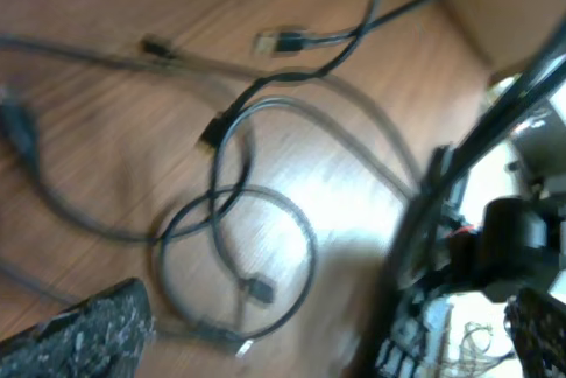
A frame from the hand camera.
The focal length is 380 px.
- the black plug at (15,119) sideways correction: Left 0.20 meters
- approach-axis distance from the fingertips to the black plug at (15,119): 0.16 meters
